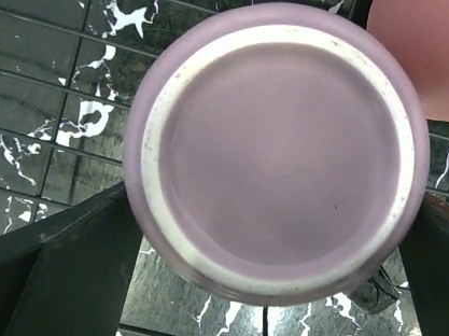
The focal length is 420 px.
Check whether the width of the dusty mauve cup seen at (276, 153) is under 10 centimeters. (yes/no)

Yes

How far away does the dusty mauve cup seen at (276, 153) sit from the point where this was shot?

11.0 centimeters

